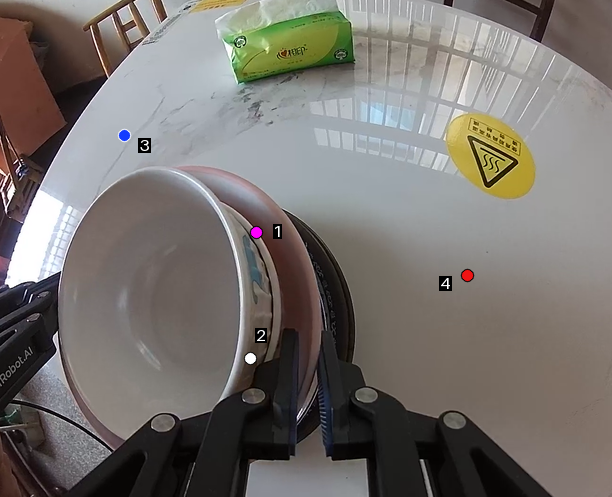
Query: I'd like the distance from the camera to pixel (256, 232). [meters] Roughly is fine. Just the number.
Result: 0.12
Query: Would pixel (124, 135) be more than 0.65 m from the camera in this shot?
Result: no
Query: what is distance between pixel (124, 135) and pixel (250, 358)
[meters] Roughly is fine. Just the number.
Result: 0.36
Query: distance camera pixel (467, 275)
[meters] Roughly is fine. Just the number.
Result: 0.20
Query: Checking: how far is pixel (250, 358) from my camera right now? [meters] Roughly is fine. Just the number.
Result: 0.09
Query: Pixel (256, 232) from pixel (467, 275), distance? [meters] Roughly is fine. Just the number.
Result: 0.16
